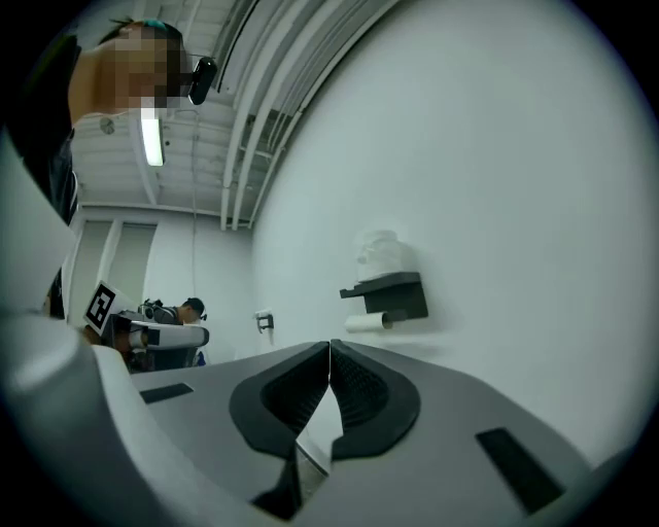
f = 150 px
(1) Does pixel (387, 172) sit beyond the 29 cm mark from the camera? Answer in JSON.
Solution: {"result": true}
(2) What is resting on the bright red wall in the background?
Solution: The wall is white, not red.
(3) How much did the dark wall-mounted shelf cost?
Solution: Can't tell from the photo.
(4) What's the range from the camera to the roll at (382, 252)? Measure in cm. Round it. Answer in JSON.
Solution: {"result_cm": 30}
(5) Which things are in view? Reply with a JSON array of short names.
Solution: ["gripper jaws", "wall shelf", "white roll", "ceiling light", "ceiling pipes", "black-and-white marker", "people", "wall"]
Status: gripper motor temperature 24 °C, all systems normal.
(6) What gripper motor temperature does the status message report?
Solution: The status message reports a gripper motor temperature of 24 °C.
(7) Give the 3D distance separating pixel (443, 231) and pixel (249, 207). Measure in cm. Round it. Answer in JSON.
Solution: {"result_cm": 269}
